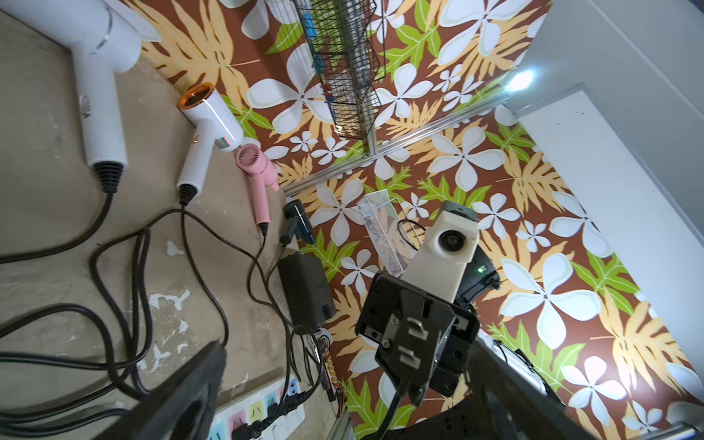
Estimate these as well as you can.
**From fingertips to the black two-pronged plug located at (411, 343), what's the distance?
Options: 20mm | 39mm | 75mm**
39mm

